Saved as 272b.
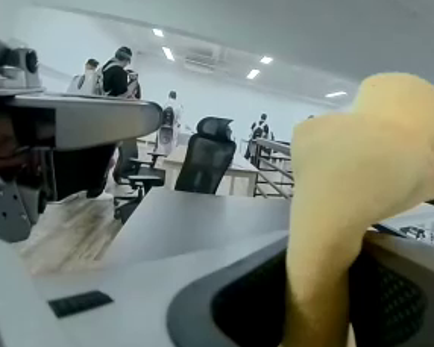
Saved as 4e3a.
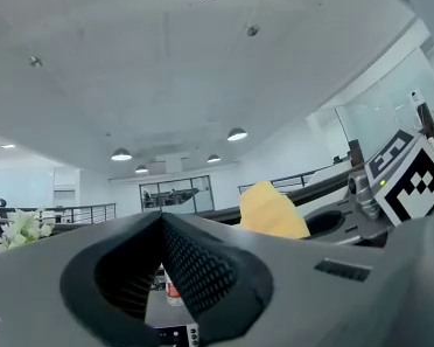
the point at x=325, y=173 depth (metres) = 2.74
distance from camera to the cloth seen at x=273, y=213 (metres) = 0.22
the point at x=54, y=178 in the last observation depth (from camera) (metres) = 4.10
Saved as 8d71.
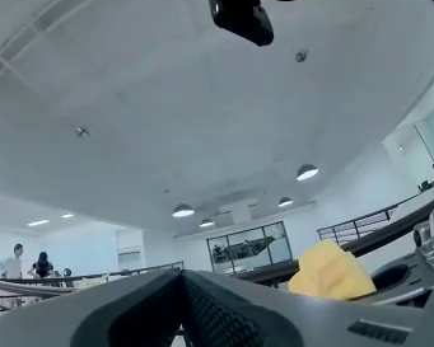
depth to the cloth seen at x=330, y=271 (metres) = 0.19
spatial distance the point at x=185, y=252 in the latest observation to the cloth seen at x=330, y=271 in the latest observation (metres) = 6.89
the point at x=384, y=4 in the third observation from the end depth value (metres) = 2.21
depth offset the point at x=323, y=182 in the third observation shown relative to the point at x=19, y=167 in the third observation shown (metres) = 4.38
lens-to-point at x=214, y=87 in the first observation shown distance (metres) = 6.03
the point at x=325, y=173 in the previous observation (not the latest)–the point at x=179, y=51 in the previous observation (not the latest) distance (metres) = 3.14
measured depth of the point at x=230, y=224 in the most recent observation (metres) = 6.60
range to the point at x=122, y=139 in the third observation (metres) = 3.46
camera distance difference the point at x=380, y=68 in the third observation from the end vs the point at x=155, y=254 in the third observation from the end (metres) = 2.03
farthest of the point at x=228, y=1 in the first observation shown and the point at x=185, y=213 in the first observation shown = point at x=228, y=1 in the first observation shown
